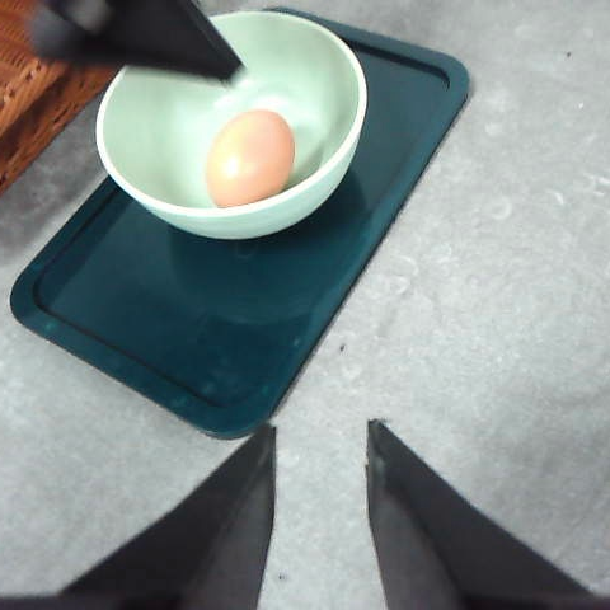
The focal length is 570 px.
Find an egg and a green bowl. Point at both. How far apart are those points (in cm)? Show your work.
Egg: at (250, 158), depth ≈ 28.9 cm
Green bowl: at (160, 120), depth ≈ 31.7 cm
Gap in the image plane ≈ 6.0 cm
Depth gap = 31.7 - 28.9 = 2.8 cm
Total distance = √(gap in the image plane² + depth gap²) = √(6.0² + 2.8²) = 6.6 cm
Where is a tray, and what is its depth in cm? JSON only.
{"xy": [209, 329], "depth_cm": 29.3}
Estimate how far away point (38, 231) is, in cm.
33.6
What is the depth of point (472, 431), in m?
0.261
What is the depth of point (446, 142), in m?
0.336
